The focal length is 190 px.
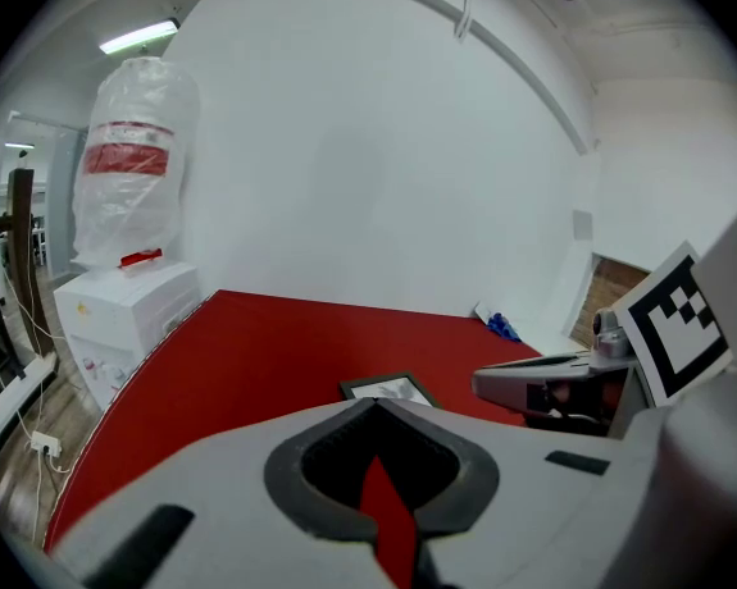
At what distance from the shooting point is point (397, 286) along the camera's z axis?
0.718 m

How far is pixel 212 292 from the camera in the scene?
20.93 inches

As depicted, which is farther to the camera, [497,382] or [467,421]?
[497,382]

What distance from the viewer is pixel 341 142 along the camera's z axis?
1.678 feet

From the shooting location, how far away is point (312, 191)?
21.20 inches

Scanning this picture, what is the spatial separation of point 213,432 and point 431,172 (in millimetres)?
857

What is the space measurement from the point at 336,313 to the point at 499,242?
802mm

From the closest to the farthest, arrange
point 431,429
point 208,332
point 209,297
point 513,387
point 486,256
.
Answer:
point 431,429 < point 513,387 < point 208,332 < point 209,297 < point 486,256

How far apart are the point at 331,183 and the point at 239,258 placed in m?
0.362

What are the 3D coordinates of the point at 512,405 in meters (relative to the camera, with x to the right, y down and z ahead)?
(0.105, 0.080, 0.109)

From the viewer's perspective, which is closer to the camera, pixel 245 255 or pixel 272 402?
pixel 272 402

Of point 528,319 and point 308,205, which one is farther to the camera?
point 528,319

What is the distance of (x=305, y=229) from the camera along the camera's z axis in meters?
0.569

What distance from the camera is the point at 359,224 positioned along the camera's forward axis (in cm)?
61.0

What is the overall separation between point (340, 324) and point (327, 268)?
0.671 feet

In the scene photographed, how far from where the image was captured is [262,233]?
1.757 ft

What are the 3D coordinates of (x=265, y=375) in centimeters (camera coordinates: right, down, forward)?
(-17.2, 13.4, 28.6)

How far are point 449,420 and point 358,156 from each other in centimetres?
67.8

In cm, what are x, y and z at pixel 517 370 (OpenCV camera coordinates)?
(10.9, 5.5, 11.4)

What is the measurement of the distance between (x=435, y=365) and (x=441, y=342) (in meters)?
0.145

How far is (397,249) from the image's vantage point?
67.3 cm

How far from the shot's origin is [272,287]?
0.593 meters

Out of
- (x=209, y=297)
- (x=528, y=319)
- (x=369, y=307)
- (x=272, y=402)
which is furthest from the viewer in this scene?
(x=528, y=319)
